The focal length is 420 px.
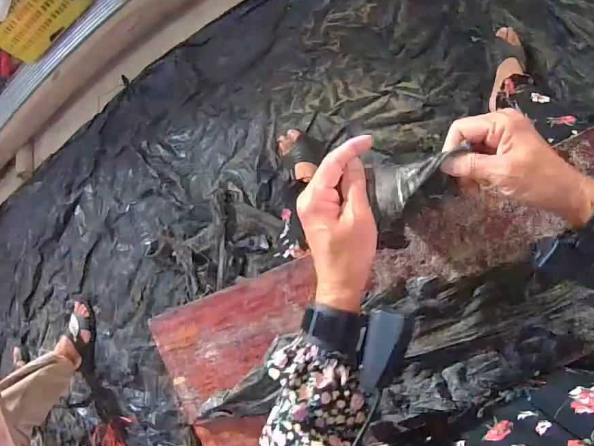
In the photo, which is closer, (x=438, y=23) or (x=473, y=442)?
(x=473, y=442)

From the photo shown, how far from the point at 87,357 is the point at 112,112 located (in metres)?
0.802

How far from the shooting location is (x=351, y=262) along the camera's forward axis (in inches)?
13.27

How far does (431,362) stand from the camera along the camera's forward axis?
0.443 metres

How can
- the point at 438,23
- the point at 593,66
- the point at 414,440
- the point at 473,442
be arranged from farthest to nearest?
the point at 438,23
the point at 593,66
the point at 414,440
the point at 473,442

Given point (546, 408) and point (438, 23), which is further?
point (438, 23)

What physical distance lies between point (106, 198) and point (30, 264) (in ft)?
1.556

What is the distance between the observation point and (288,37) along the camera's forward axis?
1.099m

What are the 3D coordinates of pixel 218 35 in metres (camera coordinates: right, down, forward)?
(-0.260, -0.581, 1.212)

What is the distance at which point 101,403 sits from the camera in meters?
1.122

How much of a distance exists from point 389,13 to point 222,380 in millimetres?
941

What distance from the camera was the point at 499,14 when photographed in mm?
860

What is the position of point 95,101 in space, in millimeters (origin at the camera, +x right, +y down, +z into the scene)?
(-734, -418, 1340)

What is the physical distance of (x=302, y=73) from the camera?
105.5 cm

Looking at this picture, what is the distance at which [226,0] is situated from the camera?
3.937ft

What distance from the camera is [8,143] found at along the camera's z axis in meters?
1.526

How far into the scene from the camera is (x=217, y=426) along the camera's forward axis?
51.3 centimetres

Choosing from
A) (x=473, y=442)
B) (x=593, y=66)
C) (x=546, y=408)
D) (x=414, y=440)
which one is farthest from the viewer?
(x=593, y=66)

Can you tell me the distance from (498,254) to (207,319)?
36.8 cm

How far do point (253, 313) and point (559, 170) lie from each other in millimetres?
380

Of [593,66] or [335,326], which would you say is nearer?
[335,326]

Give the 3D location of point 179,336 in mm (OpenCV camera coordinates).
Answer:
(-163, 154, 546)

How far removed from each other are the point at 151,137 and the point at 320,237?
1033 millimetres
